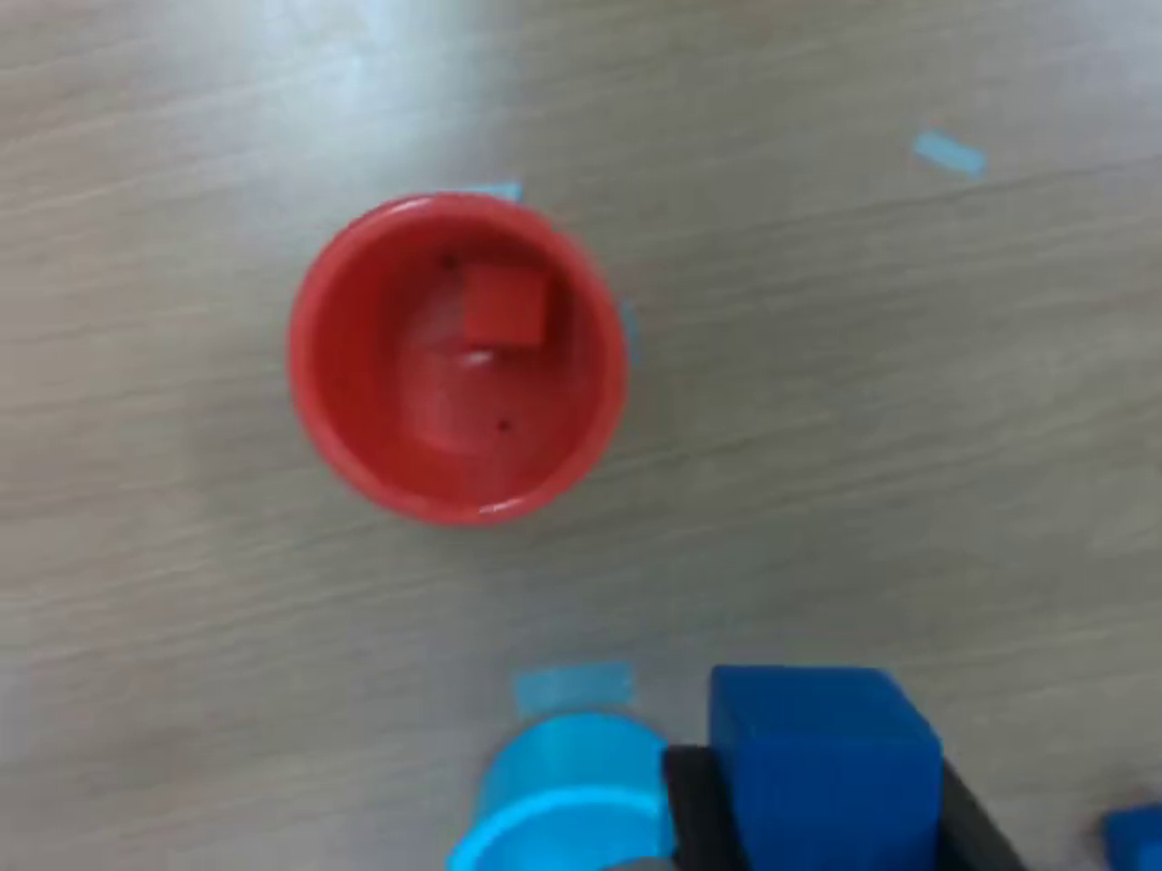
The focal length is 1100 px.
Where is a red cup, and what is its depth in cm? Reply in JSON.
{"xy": [449, 427], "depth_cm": 38.4}
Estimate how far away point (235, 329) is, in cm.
38.5
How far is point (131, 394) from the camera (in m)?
0.389
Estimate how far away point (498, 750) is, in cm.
41.3
